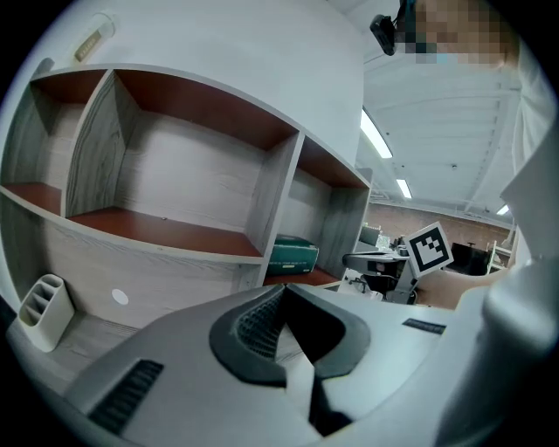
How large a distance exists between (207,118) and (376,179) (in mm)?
4245

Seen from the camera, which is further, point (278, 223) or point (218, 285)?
point (218, 285)

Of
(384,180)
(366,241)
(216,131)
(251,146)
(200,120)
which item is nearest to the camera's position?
(200,120)

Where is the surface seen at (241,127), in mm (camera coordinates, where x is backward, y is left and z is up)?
(-203, 70, 172)

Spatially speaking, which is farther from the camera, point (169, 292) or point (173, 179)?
point (169, 292)

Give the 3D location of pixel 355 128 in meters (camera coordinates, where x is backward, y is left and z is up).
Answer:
(-0.431, -0.304, 0.383)

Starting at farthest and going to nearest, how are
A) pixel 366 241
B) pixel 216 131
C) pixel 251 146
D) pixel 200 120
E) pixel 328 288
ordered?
pixel 366 241 → pixel 328 288 → pixel 251 146 → pixel 216 131 → pixel 200 120

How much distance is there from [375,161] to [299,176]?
3.21m

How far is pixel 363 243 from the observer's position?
2.02 m

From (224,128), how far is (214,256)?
0.777 ft

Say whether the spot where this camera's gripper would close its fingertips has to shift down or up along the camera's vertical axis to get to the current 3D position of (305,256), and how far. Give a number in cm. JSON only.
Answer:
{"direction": "down", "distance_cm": 2.8}

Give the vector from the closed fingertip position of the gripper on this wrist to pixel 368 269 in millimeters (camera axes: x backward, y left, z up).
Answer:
(-85, -142, -28)

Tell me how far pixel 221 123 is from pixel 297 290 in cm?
28.4

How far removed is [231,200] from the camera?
0.911 feet

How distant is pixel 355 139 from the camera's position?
439 millimetres

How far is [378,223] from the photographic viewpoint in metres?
4.32

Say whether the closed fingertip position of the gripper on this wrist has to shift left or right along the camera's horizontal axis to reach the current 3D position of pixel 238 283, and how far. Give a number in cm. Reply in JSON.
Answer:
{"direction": "left", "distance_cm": 10.7}

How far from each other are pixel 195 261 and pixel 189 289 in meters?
0.08

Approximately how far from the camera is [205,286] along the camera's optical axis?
0.922 feet

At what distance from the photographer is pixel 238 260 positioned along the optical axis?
0.579 ft

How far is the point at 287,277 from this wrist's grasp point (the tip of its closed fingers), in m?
0.19

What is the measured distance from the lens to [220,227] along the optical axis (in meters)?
0.28

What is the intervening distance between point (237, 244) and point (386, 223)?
18.114ft

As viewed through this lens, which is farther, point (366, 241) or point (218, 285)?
point (366, 241)

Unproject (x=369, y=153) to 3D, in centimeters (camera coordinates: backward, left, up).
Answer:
(-226.1, -186.3, 144.0)

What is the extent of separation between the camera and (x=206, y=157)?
234 mm

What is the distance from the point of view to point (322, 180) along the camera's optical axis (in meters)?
0.38
